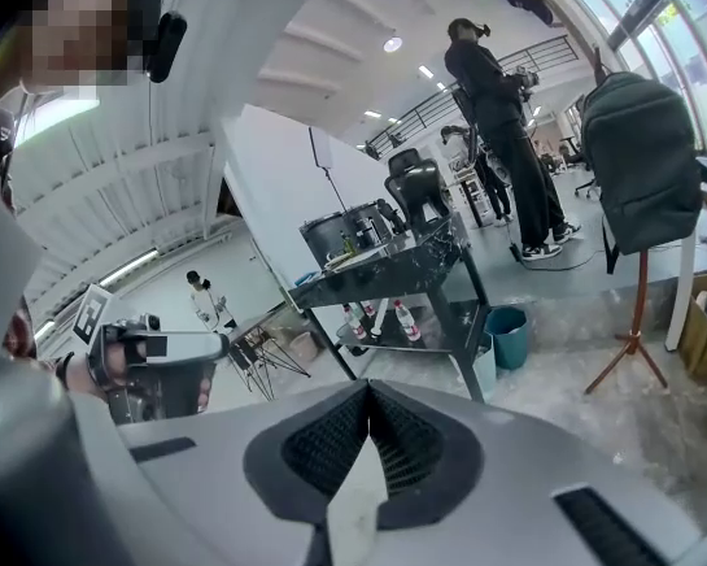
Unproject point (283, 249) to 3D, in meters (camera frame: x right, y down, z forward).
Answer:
(-0.630, -0.297, 1.722)

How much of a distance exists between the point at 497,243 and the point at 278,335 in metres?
3.388

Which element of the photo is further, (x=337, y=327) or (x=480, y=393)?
(x=337, y=327)

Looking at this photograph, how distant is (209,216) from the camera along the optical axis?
10.364 ft

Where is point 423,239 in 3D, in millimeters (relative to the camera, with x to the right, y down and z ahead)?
(211, -133, 565)

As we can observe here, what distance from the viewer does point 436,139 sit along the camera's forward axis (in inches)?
182.37

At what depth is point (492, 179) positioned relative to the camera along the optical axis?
1.834 meters

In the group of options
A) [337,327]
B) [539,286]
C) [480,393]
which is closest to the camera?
[480,393]

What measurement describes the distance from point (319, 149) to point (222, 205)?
2.612 meters

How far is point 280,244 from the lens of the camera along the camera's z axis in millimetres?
1711

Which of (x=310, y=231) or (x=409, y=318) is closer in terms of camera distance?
(x=409, y=318)

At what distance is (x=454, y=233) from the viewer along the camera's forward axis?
0.712 metres

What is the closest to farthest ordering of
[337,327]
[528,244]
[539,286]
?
1. [539,286]
2. [528,244]
3. [337,327]

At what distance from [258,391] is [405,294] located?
2314 millimetres

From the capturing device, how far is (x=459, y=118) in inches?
155.69

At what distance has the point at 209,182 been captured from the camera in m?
2.294

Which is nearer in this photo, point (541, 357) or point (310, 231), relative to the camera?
point (541, 357)

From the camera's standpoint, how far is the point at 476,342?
2.378 ft

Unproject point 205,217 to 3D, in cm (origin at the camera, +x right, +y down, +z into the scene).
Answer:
(-272.9, -120.4, 311.6)

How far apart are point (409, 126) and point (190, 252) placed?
686.0 centimetres

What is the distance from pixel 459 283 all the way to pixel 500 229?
1368 millimetres

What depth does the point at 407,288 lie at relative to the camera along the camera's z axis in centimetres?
62.1

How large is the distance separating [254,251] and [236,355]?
299.3cm
